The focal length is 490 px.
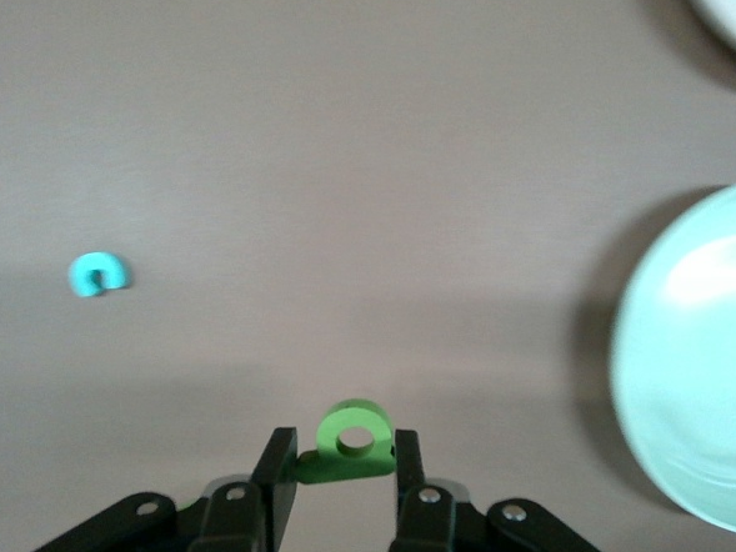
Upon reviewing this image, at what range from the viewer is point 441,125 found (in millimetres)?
262

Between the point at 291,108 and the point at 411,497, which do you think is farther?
the point at 291,108

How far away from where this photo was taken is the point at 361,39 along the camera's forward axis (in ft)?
0.849

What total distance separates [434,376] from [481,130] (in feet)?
0.448

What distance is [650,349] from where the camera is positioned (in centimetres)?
26.3

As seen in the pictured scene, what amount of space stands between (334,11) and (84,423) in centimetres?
25.7

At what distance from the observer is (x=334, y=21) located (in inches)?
10.15

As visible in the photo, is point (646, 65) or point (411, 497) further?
point (646, 65)

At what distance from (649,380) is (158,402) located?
0.268m

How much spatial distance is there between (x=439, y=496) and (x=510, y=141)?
8.00 inches

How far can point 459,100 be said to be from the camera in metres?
0.262

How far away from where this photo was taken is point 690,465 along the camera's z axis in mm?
259

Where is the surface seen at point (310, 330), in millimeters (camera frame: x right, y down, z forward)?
(-31, 30, 262)

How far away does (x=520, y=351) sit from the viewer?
0.267m

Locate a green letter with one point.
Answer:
[350,441]

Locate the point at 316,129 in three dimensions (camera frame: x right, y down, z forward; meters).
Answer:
(-0.027, -0.078, 0.259)

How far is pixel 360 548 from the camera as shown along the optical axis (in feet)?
0.877
